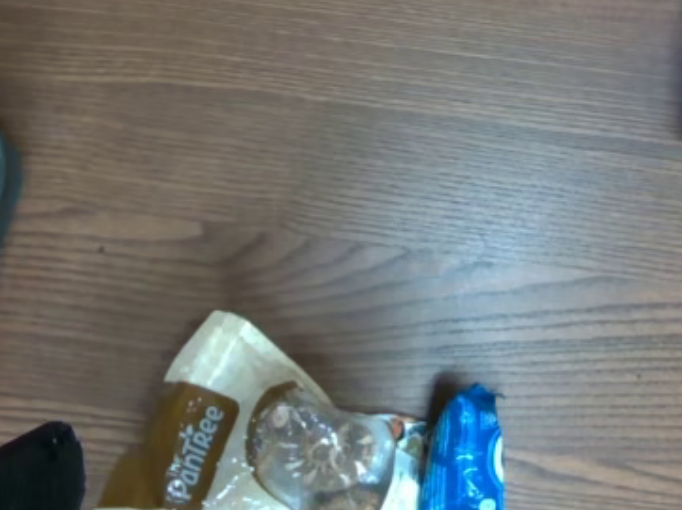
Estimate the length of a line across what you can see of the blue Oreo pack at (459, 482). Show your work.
Physical size: about 4.5 cm
Edge pixels: (425, 481), (502, 484)
Apparent size = sqrt((502 - 425)^2 + (484 - 481)^2) = 77 px
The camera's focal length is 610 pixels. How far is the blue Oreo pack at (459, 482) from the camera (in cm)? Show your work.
Depth = focal length * physical size / apparent size = 610 * 4.5 / 77 = 35.6 cm
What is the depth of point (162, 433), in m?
0.339
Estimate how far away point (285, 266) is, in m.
0.395
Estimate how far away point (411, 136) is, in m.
0.404
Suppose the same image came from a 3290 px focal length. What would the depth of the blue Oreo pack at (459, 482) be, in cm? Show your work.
Depth = focal length * physical size / apparent size = 3290 * 4.5 / 77 = 192.3 cm
